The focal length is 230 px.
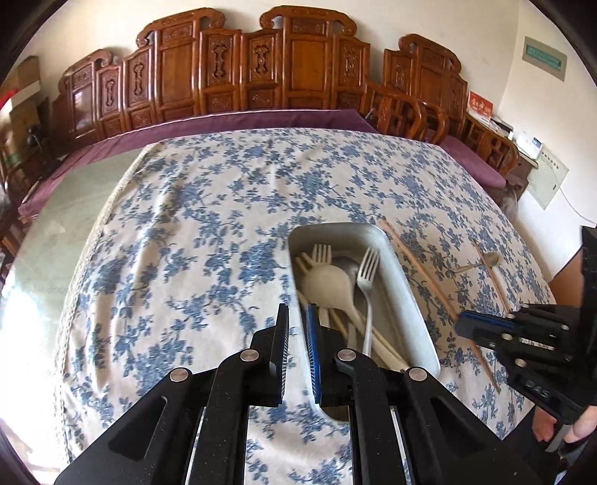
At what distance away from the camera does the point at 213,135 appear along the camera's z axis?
21.19 inches

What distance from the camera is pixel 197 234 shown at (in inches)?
12.48

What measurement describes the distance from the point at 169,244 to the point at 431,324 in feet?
1.25

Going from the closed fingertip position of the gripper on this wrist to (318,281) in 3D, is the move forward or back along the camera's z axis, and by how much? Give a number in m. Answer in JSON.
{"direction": "forward", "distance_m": 0.121}

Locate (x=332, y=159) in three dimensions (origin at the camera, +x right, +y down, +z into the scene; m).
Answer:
(0.077, -0.213, 0.482)

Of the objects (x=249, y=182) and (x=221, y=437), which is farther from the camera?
(x=249, y=182)

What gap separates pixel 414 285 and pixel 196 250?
30.7cm

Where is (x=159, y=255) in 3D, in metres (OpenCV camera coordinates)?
(-0.199, 0.002, 0.288)

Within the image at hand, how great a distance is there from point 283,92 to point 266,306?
46.49 inches

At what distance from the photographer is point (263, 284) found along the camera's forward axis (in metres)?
0.28

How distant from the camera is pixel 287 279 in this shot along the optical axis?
28.1cm

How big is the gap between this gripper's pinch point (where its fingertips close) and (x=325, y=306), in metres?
0.12

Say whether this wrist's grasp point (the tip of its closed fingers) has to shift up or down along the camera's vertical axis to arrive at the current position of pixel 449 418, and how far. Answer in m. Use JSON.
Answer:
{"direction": "down", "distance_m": 0.016}

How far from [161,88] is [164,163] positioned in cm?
91.4

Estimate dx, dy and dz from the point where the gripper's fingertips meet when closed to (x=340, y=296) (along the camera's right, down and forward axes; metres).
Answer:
(0.046, 0.011, 0.112)

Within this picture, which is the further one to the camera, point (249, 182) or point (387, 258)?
point (249, 182)

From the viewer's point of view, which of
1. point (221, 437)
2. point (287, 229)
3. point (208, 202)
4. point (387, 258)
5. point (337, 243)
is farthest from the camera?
point (208, 202)

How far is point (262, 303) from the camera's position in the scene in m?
0.26

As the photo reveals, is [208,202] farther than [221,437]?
Yes

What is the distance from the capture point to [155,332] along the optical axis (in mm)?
220

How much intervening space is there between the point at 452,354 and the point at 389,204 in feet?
0.91

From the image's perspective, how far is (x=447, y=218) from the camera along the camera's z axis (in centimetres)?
39.2

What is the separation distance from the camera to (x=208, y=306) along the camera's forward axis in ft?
0.82

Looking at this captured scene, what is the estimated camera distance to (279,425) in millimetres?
175

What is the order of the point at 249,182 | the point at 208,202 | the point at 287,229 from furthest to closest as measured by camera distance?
the point at 249,182, the point at 208,202, the point at 287,229

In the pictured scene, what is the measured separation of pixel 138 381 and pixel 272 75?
4.308 ft

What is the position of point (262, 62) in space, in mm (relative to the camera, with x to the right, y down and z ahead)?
(-183, -996, 873)
